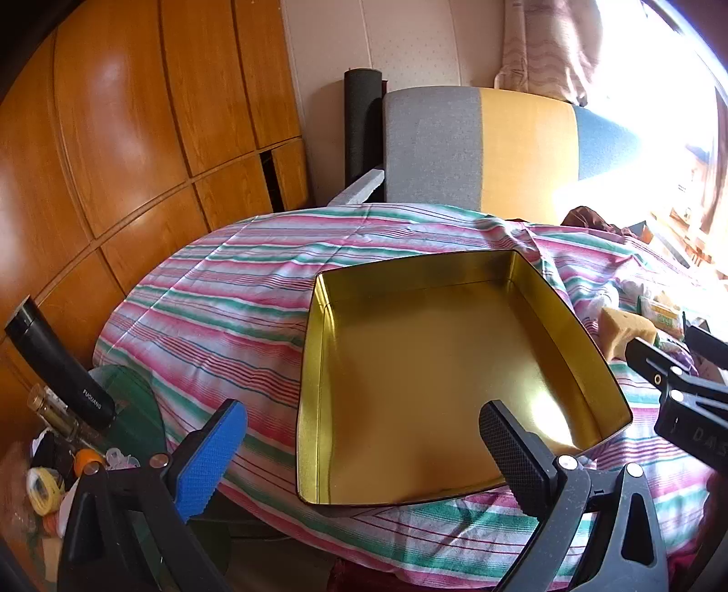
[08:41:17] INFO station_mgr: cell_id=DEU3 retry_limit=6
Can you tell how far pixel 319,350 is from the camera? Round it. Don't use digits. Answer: thirty-one centimetres
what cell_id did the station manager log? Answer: DEU3
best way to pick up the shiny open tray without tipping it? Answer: Grip opposite rims, keep it level
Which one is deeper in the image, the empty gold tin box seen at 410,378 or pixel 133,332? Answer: pixel 133,332
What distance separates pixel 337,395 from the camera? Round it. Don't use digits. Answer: twenty-seven centimetres
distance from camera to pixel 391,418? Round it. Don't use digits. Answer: twenty-five centimetres
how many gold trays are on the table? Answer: One
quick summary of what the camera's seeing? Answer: A wide-angle view of a table covered in striped cloth with an open metallic tray on it, gripper arms at the edges, wood panelling on the left and a sunlit multicoloured chair back behind.
